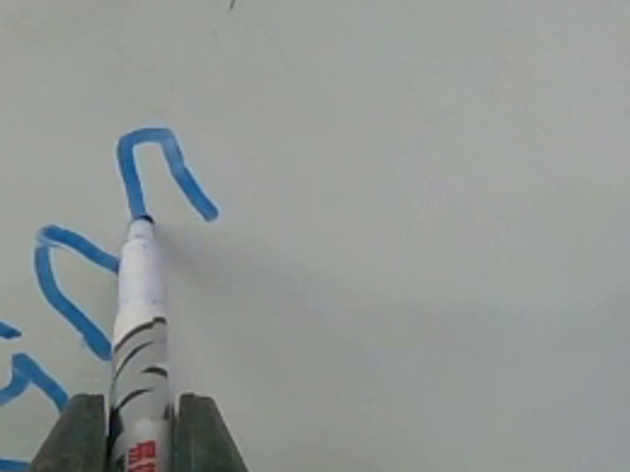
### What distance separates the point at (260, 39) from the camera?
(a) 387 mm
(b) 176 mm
(b)

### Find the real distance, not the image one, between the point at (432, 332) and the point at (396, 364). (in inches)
0.4 in.

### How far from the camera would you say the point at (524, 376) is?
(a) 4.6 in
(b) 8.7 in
(b)

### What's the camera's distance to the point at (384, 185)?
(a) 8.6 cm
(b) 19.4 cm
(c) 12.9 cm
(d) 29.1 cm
(b)

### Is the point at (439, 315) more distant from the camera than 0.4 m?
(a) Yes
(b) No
(b)

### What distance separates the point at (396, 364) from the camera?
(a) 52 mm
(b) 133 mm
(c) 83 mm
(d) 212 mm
(d)

